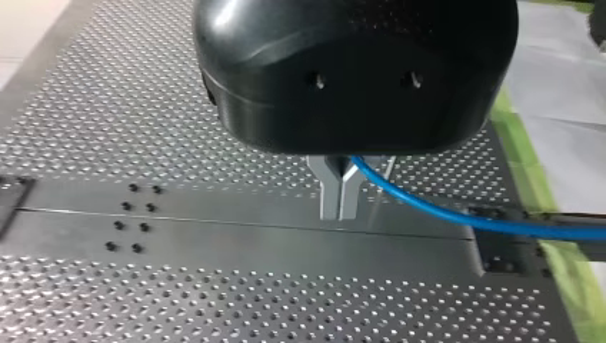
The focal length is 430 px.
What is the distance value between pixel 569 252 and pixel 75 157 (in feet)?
2.190

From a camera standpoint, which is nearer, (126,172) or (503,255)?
(503,255)

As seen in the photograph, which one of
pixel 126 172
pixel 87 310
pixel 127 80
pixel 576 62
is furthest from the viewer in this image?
pixel 576 62

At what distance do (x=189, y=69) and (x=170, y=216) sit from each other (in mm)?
313

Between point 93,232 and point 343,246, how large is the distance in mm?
304

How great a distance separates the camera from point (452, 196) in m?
0.609

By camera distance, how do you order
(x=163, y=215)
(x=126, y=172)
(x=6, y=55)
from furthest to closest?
(x=6, y=55), (x=126, y=172), (x=163, y=215)

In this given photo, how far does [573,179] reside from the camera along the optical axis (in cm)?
65.2

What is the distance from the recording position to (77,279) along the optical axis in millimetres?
484

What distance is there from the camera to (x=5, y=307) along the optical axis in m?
0.456

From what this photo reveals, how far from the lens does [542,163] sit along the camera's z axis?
0.666m

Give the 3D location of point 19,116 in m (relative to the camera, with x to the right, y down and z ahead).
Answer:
(-0.425, -0.101, 0.641)

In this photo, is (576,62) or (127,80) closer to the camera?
(127,80)

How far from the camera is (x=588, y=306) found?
51.5cm

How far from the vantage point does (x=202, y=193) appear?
0.576 m

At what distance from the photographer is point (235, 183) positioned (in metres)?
0.592

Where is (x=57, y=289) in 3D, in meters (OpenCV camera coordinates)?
(-0.275, 0.115, 0.479)

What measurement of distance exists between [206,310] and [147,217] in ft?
0.491

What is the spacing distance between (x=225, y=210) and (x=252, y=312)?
143mm

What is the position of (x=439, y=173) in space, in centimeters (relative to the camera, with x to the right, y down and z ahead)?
(19.2, -1.7, 63.5)

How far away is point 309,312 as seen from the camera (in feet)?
1.577

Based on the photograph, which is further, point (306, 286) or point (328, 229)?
point (328, 229)

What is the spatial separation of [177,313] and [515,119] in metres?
0.604
